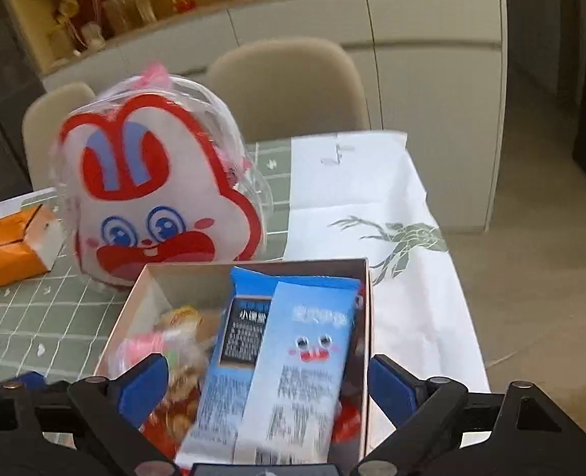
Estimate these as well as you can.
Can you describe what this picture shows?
An open box of packaged items sits on a table in front of a gripper, with a red cartoon rabbit-like item in clear plastic behind it and chairs in the background.

Distance between the spot at pixel [552, 123] and the box at [367, 333] please
Report lengths in metres. Use a full sentence.
The spot at pixel [552, 123] and the box at [367, 333] sit about 2.578 metres from each other.

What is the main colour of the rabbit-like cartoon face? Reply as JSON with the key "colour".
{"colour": "red"}

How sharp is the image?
It is somewhat soft, with fine details and small print hard to make out.

